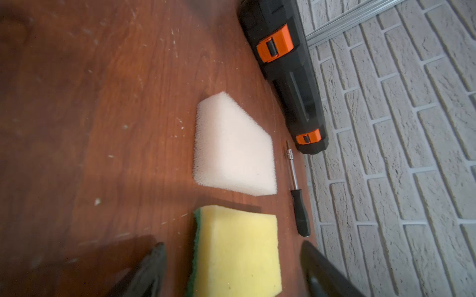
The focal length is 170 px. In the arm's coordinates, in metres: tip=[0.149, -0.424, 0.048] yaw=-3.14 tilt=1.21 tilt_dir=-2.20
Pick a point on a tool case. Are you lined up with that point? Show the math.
Tool case: at (270, 19)
Where the gripper would land, going straight down: (218, 246)
Error right in the image ≈ 0.076 m
Error up in the image ≈ 0.282 m
Image right, in the arm's axes = (cos(yaw), sin(yaw)) = (cos(-3.14), sin(-3.14)) = (-1.000, -0.002)
Image up, in the arm's axes = (-sin(yaw), cos(yaw)) = (0.002, -1.000)
Move = error right × image right + error up × image up = 0.076 × (-1.000, -0.002) + 0.282 × (0.002, -1.000) = (-0.075, -0.282) m
Goal = tip + move = (0.149, -0.424) + (-0.075, -0.282) = (0.074, -0.706) m
Length of the move = √((-0.075)² + (-0.282)²) = 0.292 m
Lined up (within 0.02 m)? 0.292 ≥ 0.02, so no
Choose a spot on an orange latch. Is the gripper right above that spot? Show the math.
Orange latch: at (276, 44)
Where the gripper would land, going straight down: (218, 246)
Error right in the image ≈ 0.110 m
Error up in the image ≈ 0.270 m
Image right, in the arm's axes = (cos(yaw), sin(yaw)) = (cos(-3.14), sin(-3.14)) = (-1.000, -0.002)
Image up, in the arm's axes = (-sin(yaw), cos(yaw)) = (0.002, -1.000)
Move = error right × image right + error up × image up = 0.110 × (-1.000, -0.002) + 0.270 × (0.002, -1.000) = (-0.109, -0.270) m
Goal = tip + move = (0.149, -0.424) + (-0.109, -0.270) = (0.040, -0.694) m
Length of the move = √((-0.109)² + (-0.270)²) = 0.291 m
Lined up (within 0.02 m)? 0.291 ≥ 0.02, so no
